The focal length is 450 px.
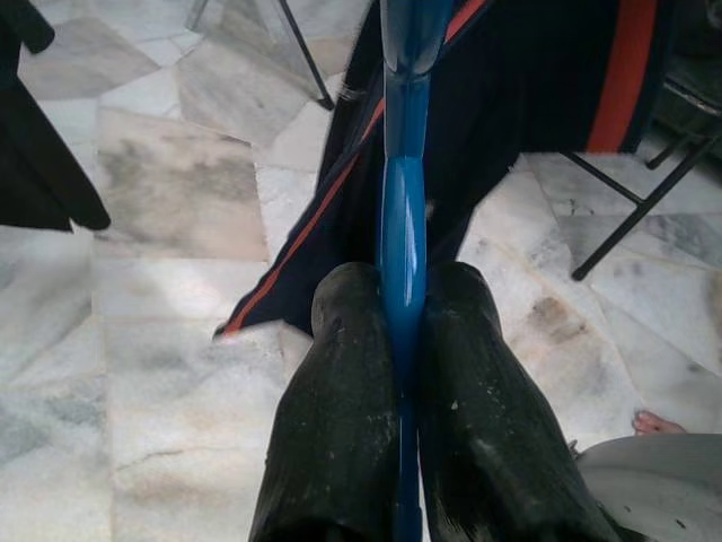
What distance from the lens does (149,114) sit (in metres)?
0.95

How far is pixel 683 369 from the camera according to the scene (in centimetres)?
86.0

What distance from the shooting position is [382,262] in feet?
0.29

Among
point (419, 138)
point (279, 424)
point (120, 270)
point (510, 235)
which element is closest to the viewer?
point (279, 424)

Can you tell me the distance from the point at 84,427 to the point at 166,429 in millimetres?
117

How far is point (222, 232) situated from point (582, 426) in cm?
73.6

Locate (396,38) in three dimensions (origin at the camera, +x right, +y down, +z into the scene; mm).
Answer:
(6, -42, 81)

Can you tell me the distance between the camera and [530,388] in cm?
6.3

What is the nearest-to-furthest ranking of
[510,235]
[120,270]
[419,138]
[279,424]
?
[279,424]
[419,138]
[120,270]
[510,235]

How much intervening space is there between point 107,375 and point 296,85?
730 millimetres

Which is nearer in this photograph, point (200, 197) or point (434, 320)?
point (434, 320)

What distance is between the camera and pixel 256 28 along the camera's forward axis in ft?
3.67

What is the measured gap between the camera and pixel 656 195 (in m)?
0.80

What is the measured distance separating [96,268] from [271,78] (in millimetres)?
573

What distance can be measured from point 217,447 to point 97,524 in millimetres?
179

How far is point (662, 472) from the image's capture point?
0.28 m

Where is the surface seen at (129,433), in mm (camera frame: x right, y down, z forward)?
(-347, 243, 675)

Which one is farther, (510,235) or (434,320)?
(510,235)

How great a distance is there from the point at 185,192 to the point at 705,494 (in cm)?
87.1

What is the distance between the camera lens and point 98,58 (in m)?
1.00

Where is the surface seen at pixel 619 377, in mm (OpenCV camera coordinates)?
(482, 198, 835)

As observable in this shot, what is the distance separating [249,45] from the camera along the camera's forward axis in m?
1.09

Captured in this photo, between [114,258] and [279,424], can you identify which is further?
[114,258]
